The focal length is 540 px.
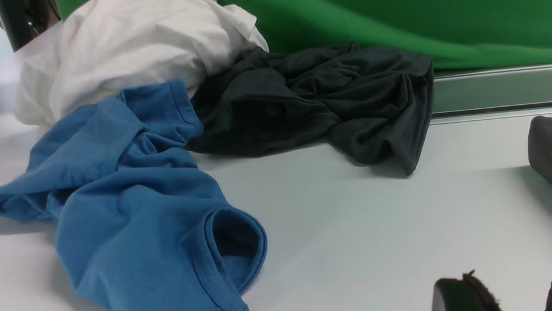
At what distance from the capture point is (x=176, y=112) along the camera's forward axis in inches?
20.15

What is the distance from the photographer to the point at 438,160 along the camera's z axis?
18.67 inches

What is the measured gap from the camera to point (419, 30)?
625 mm

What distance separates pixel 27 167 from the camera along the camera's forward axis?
56.4 centimetres

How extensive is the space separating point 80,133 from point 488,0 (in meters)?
0.454

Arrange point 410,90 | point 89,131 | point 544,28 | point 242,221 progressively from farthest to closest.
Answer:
point 544,28 > point 410,90 > point 89,131 > point 242,221

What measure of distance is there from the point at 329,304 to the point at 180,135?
0.737 ft

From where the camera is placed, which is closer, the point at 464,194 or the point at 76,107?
the point at 464,194

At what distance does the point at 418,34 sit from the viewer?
24.67 inches

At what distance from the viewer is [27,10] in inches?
52.21

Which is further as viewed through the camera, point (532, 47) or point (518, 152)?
point (532, 47)

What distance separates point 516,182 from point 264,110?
0.764 ft

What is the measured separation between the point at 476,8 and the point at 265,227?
1.230 feet

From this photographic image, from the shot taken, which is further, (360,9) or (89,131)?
(360,9)

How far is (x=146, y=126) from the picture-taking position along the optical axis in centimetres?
47.8

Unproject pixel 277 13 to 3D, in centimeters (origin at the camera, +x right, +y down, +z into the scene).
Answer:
(0.2, -16.0, 61.9)

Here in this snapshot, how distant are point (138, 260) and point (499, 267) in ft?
0.769

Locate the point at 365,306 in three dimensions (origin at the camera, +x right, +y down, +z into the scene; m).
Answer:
(0.056, 0.095, 0.332)

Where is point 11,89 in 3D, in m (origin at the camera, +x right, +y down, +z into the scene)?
(-0.369, -0.091, 0.787)

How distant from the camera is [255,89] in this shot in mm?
505

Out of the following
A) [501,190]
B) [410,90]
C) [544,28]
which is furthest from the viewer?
[544,28]

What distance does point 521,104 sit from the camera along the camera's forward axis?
55.0cm

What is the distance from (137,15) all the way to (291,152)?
196mm
